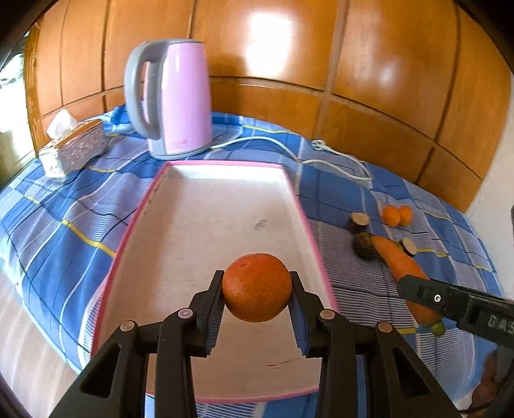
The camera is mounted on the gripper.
> Does the orange @ x=256, y=283 measure less than 80 mm from side to side?
1. No 2. Yes
2
